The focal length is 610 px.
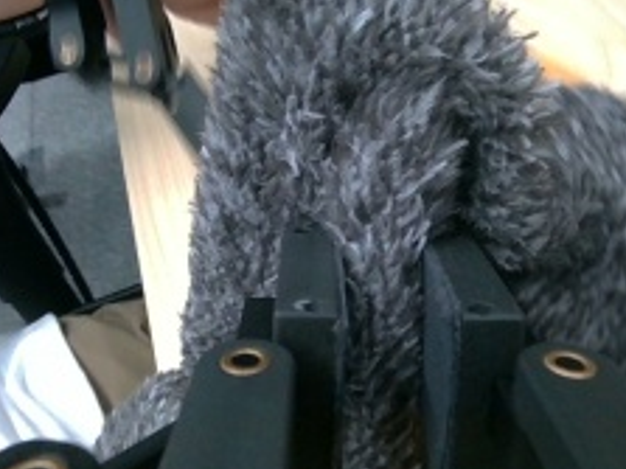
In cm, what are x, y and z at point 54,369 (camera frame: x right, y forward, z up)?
(-15.5, 36.7, -8.1)

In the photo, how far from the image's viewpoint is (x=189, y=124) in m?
0.17

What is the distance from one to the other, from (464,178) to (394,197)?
1.2 centimetres

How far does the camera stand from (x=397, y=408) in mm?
91

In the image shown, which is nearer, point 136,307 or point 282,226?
point 282,226

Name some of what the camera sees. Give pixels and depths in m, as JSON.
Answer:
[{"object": "cloth", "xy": [585, 206], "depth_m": 0.090}]

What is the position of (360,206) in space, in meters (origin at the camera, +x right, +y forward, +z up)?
(0.007, 0.089, 0.004)

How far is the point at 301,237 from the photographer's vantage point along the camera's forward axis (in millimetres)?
93

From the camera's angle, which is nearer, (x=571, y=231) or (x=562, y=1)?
(x=571, y=231)

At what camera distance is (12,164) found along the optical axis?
1.482ft

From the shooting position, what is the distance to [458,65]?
8.4 centimetres

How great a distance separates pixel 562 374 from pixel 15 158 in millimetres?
1721

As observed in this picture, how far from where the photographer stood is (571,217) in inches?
3.52

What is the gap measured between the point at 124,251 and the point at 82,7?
1152mm

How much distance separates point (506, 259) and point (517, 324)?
0.02 m

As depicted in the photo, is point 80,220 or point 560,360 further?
point 80,220

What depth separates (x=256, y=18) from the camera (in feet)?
0.29

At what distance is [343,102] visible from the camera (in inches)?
3.51
